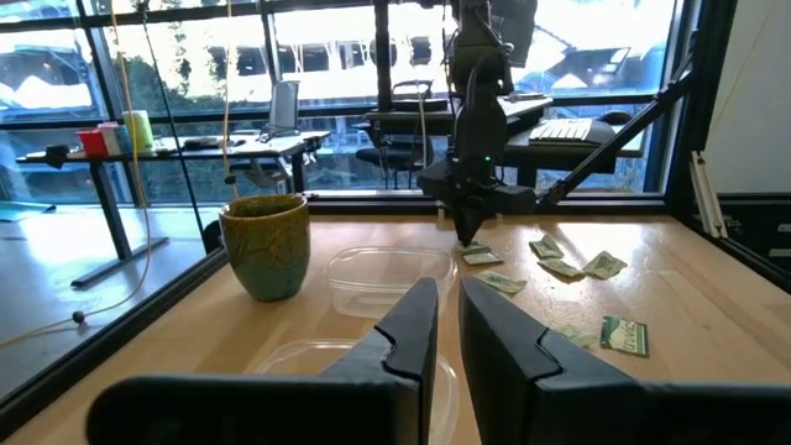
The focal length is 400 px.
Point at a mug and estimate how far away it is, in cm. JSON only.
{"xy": [262, 220], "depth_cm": 43.0}
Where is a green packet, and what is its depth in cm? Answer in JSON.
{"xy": [624, 334], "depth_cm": 38.8}
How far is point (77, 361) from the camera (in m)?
0.368
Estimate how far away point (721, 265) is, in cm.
51.5
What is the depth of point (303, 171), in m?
2.603
